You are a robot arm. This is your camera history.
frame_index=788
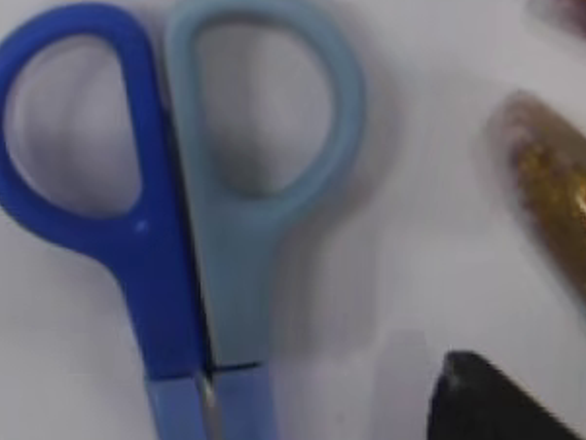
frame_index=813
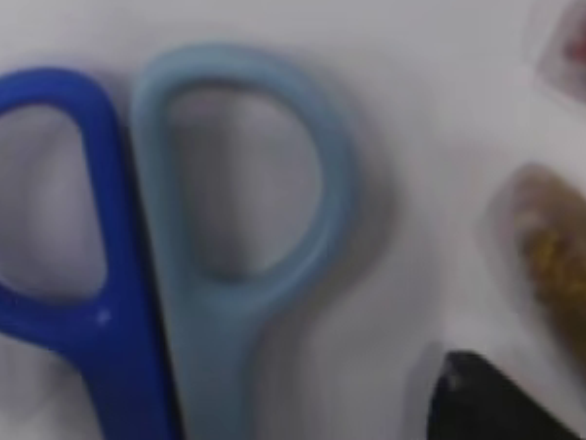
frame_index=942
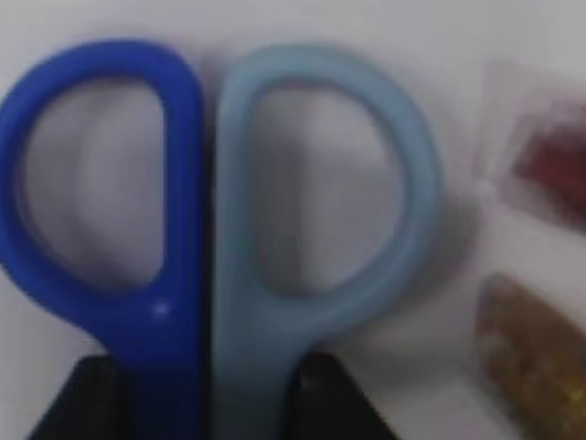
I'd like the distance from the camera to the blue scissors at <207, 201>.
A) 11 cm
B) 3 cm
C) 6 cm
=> A) 11 cm
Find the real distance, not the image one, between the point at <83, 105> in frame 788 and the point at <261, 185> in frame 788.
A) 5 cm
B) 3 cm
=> B) 3 cm
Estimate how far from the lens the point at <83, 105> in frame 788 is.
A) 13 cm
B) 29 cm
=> A) 13 cm
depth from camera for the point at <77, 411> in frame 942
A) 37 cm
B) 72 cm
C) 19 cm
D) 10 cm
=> D) 10 cm
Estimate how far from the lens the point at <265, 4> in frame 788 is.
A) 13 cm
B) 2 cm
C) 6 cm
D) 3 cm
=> A) 13 cm
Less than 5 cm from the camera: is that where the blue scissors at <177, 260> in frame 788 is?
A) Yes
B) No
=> B) No
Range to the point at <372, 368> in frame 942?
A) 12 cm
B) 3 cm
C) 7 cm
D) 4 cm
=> A) 12 cm
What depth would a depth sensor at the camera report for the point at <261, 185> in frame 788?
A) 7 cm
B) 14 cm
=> B) 14 cm
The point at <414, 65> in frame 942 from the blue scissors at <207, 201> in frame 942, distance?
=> 3 cm
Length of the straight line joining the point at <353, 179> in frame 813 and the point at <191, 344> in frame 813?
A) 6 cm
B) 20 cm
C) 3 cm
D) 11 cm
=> C) 3 cm
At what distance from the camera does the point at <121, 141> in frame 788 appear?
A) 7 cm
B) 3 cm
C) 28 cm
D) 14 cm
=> D) 14 cm
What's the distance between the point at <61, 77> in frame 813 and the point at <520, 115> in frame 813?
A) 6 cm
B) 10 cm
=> A) 6 cm
